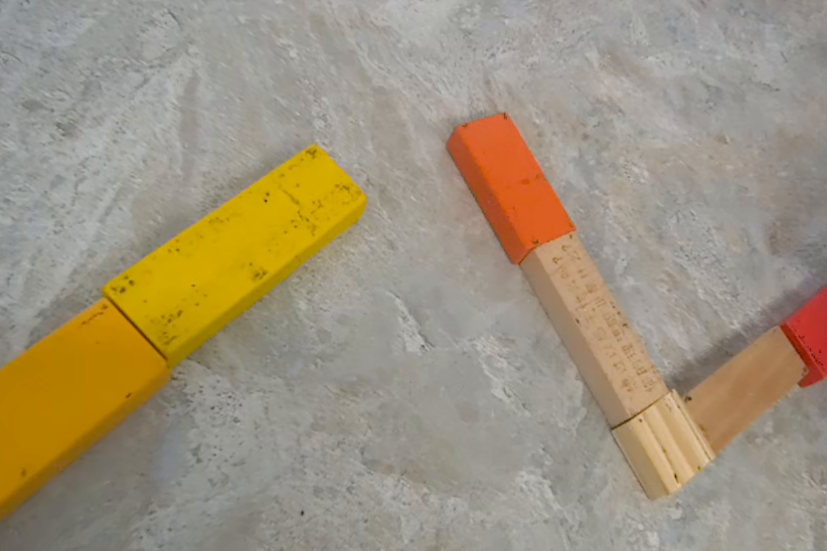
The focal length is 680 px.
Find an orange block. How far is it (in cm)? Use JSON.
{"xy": [499, 168], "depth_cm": 28.8}
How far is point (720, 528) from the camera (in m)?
0.28
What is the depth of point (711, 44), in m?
0.41
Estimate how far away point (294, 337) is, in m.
0.24
